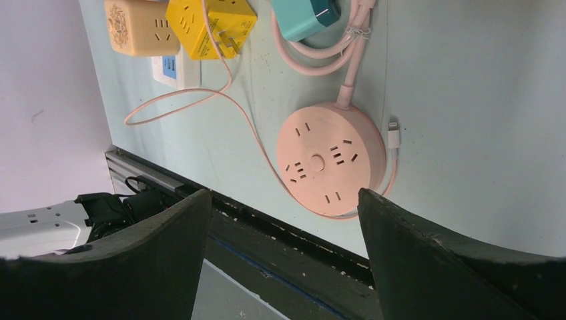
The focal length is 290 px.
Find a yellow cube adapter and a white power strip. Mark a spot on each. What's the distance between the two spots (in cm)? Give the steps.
Yellow cube adapter: pixel (232, 17), depth ~ 27.0 cm
White power strip: pixel (175, 70), depth ~ 36.6 cm
Gap in the image plane ~ 9.2 cm
Depth gap = 36.6 - 27.0 = 9.6 cm
Distance = sqrt(gap in the image plane**2 + depth gap**2) = sqrt(9.2**2 + 9.6**2) = 13.3 cm
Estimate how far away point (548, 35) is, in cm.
15.7
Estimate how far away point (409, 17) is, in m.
0.200
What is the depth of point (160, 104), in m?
0.481
